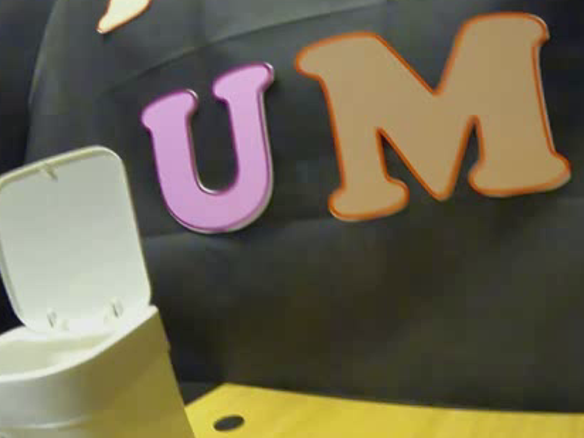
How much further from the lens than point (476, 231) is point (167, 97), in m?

around 0.203 m

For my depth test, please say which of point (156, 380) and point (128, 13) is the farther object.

point (128, 13)

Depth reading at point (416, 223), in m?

around 0.661 m

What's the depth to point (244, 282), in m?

around 0.809 m

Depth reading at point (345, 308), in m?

around 0.728 m

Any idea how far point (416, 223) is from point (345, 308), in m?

around 0.194 m

